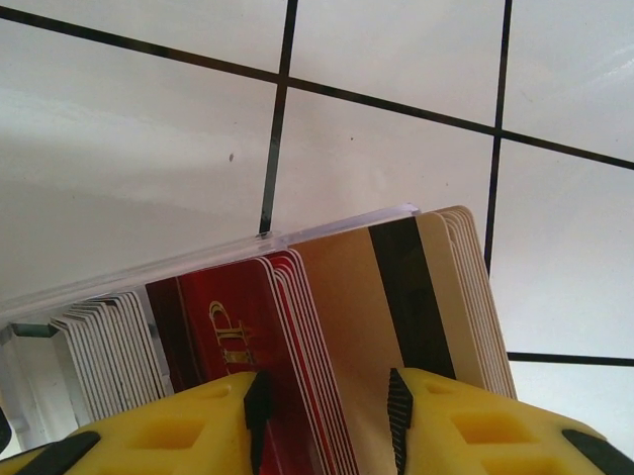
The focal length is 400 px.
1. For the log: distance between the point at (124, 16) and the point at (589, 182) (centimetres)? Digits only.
21.4
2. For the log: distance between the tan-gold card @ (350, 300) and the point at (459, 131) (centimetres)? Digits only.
11.6
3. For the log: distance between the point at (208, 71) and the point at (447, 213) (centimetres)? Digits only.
10.8
